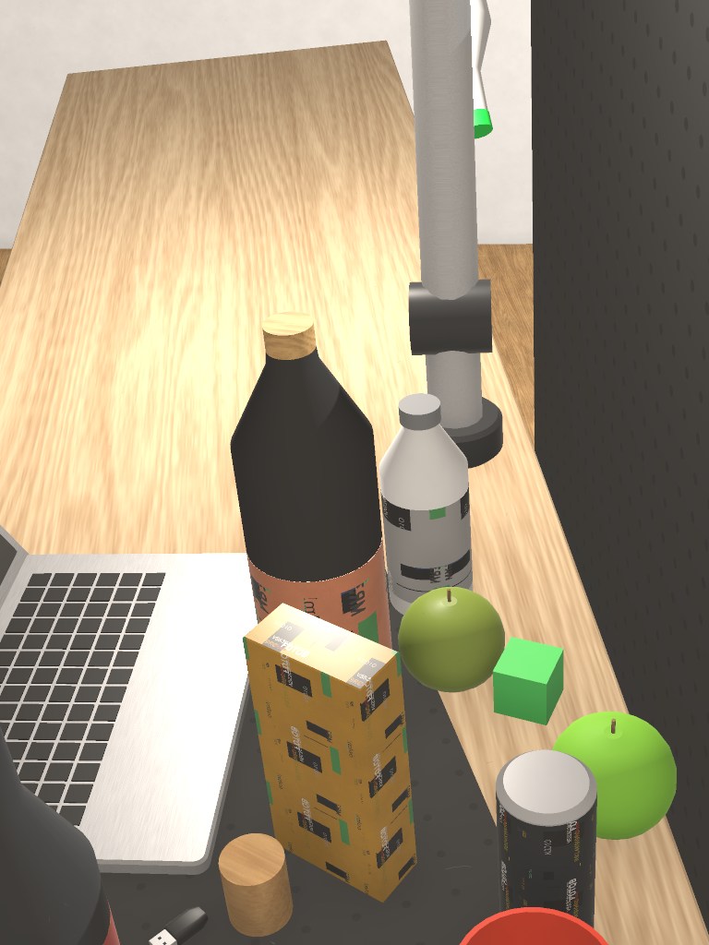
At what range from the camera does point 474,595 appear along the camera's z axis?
953 mm

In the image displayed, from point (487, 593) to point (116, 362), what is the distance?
555mm

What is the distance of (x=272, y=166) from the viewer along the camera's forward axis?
1874 millimetres

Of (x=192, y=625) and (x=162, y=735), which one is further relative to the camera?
(x=192, y=625)

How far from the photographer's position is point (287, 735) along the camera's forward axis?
2.594 feet

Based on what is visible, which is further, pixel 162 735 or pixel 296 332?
pixel 162 735

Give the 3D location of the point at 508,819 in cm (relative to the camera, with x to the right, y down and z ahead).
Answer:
(8.0, 18.0, 70.6)

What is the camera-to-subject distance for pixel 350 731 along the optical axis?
0.749 metres

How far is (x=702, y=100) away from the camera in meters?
1.439

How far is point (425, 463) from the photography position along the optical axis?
3.175 ft

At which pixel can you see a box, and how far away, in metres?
(333,747), 0.768 metres

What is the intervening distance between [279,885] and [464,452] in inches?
19.63

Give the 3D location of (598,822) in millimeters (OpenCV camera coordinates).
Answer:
(147, 211, 816)

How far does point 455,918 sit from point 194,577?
15.06 inches

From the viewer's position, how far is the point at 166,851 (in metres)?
0.852

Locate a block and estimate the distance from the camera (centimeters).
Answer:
[528, 680], 92.1 centimeters

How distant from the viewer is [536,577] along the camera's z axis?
3.523ft

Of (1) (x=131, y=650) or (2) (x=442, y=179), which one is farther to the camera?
(2) (x=442, y=179)

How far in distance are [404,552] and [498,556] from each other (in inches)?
4.83
